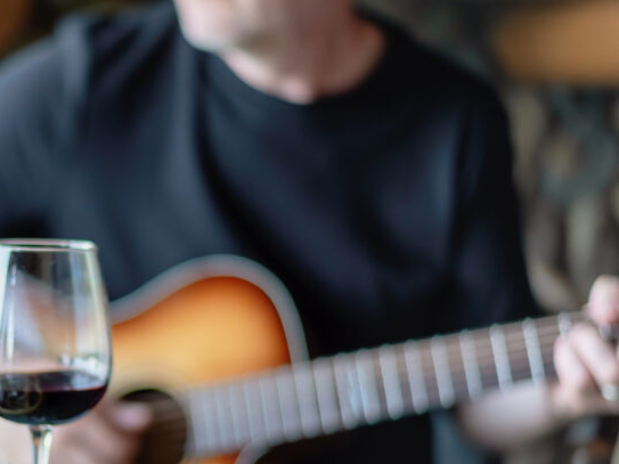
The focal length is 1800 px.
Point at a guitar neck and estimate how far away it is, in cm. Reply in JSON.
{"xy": [369, 385], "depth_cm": 194.7}
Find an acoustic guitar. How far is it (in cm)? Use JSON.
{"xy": [267, 393], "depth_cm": 199.9}
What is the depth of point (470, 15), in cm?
265.8
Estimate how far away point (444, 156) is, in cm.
211.3
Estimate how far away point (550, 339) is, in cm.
182.1
